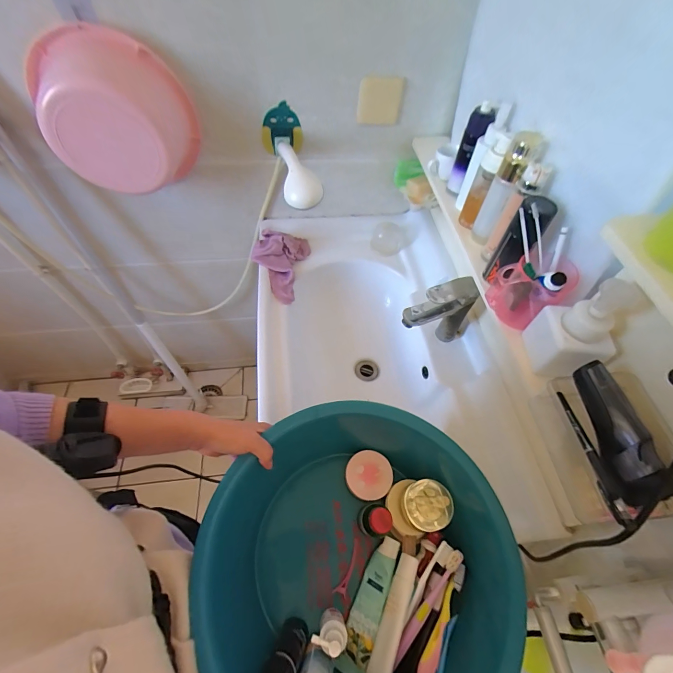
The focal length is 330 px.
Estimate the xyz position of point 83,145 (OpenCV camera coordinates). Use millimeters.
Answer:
(-448, -339, 592)

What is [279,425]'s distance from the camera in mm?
458

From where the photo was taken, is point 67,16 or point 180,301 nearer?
point 67,16

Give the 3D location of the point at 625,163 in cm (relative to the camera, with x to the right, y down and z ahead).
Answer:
(29.6, -17.7, 34.2)

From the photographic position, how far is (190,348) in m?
1.492

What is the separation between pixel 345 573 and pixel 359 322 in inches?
22.54

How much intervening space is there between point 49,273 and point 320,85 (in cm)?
93.7

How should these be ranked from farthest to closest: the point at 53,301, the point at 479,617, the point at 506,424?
the point at 53,301, the point at 506,424, the point at 479,617

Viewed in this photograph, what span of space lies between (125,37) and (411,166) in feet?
2.043

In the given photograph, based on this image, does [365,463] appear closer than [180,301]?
Yes

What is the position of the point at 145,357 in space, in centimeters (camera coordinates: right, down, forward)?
(-85.8, 9.6, 149.8)

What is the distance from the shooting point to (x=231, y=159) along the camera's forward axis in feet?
2.720

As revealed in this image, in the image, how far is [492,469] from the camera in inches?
23.60

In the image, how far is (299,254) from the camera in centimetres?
91.0

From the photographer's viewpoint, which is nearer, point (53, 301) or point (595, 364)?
point (595, 364)

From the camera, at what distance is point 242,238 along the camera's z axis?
1028 mm

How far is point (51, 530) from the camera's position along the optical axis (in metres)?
0.222

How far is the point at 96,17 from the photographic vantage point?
53.2cm

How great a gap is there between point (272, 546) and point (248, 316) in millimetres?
958

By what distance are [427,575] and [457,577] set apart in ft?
0.125

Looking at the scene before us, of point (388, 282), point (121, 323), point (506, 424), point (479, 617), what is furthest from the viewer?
point (121, 323)

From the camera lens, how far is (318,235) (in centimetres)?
96.3

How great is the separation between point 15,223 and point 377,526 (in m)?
1.076
